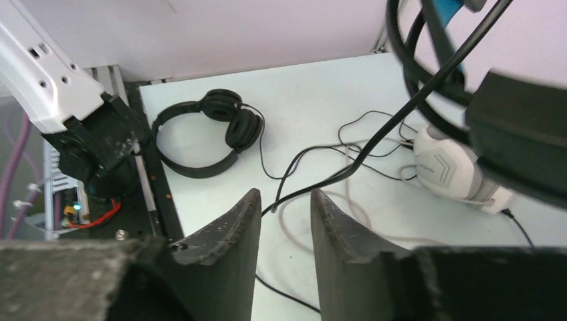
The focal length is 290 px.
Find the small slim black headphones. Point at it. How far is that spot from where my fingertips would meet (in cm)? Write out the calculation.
Where the fingertips would meet: at (284, 195), depth ≈ 14.9 cm
Small slim black headphones: at (221, 103), depth ≈ 48.8 cm
Forward = object depth − fingertip depth = 48.8 − 14.9 = 33.9 cm
Right of the fingertips ≈ -10.8 cm
Down from the fingertips ≈ -11.4 cm
Straight-line distance = √(forward² + right² + down²) = √(33.9² + (-10.8)² + (-11.4)²) = 37.4 cm
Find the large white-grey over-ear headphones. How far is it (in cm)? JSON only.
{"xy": [449, 174], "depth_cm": 44.8}
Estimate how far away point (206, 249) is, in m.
0.07
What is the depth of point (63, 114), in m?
0.28
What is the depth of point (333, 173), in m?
0.51
